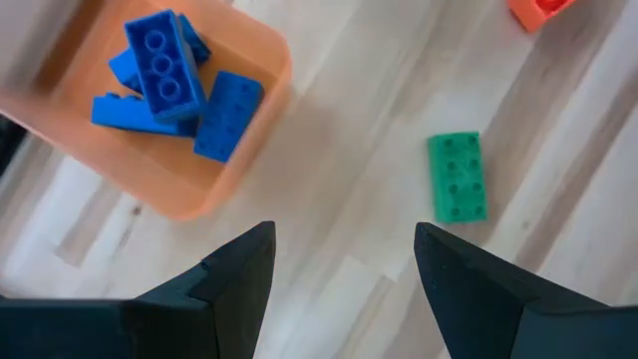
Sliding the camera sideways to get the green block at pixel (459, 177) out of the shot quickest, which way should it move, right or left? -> left
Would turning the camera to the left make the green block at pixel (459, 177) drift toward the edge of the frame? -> yes
